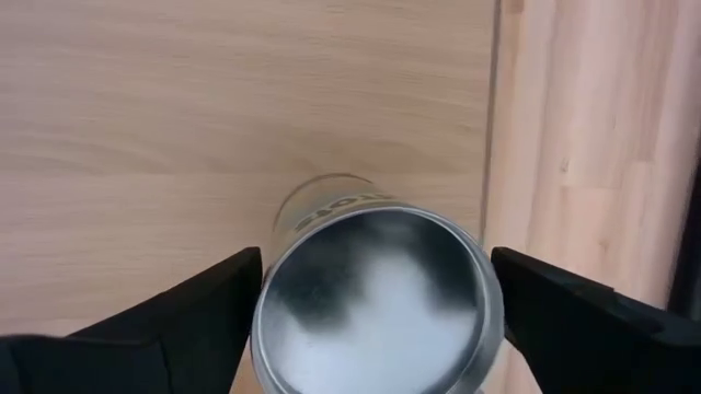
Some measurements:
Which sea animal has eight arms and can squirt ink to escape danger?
An octopus

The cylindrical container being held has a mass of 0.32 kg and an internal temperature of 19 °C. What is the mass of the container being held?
0.32 kg

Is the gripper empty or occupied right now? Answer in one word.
Occupied

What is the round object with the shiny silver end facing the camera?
A metal-ended can or canister

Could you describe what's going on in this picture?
Two black gripper fingers are holding a cylindrical container with a shiny metal end facing the camera. Below it is a pale wooden surface, with a strip of slightly different wood along the right side.

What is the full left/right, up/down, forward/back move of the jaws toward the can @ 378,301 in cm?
left: 0.2cm, down: 0.5cm, back: 1.4cm

